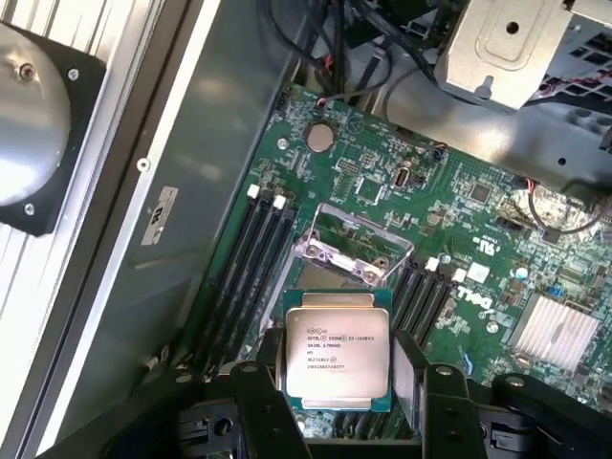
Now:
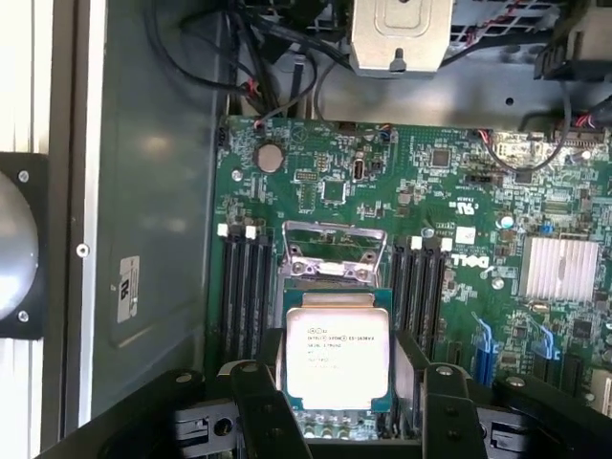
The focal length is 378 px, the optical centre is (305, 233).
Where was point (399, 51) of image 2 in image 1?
[489, 78]
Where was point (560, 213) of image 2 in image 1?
[573, 282]
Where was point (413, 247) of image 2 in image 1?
[427, 267]
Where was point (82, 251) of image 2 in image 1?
[143, 165]
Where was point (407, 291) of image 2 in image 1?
[406, 306]
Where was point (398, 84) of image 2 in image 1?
[465, 109]
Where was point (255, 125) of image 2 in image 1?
[318, 102]
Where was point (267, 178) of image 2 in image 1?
[310, 156]
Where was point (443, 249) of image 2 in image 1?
[454, 278]
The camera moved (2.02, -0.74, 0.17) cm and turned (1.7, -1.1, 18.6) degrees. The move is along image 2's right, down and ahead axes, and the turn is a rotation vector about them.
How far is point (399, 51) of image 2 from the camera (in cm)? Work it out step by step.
Same point in image 1: (489, 78)
Lens distortion: small
Without the rotation = (489, 78) rotated by (-1.7, 1.1, -18.6) degrees = (438, 38)
Parallax in x = 438 − 399 = 39 px
Pixels from centre = 438 − 305 = 133 px
Depth = (focal length × move right − pixels from centre × move ahead) ÷ parallax = (378 × 2.02 − 133 × 0.17) ÷ 39 = (763.56 − 22.61) ÷ 39 = 740.95 ÷ 39 = 19.0 cm
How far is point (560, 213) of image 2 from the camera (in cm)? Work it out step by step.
Same point in image 1: (573, 282)
Lens distortion: small
Without the rotation = (573, 282) rotated by (-1.7, 1.1, -18.6) degrees = (588, 203)
Parallax in x = 588 − 560 = 28 px
Pixels from centre = 588 − 305 = 283 px
Depth = (focal length × move right − pixels from centre × move ahead) ÷ parallax = (378 × 2.02 − 283 × 0.17) ÷ 28 = (763.56 − 48.11) ÷ 28 = 715.45 ÷ 28 = 25.6 cm
